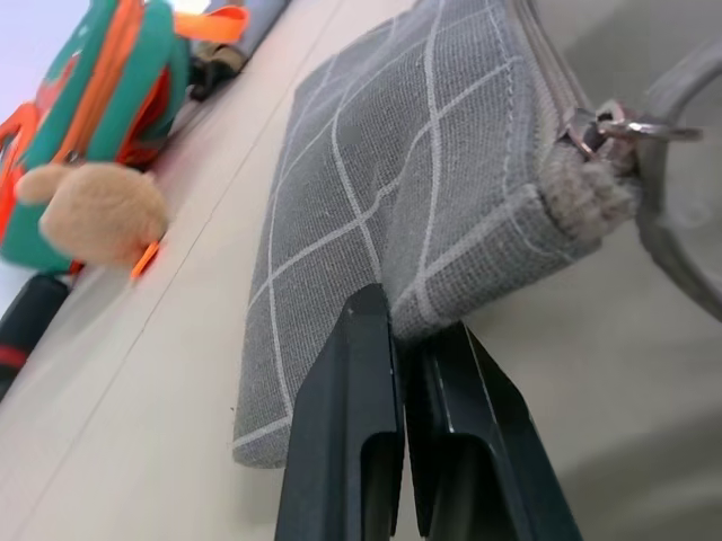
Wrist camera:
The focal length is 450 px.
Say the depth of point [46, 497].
around 26.5 centimeters
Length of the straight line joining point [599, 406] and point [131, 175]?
around 34.5 centimeters
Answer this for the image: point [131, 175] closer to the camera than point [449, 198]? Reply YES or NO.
NO
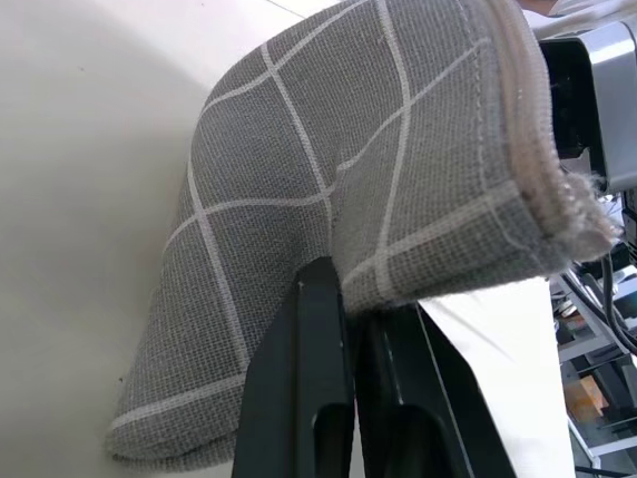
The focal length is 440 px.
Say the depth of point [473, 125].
around 6.6 centimeters
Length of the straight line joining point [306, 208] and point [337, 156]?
around 1.5 centimeters
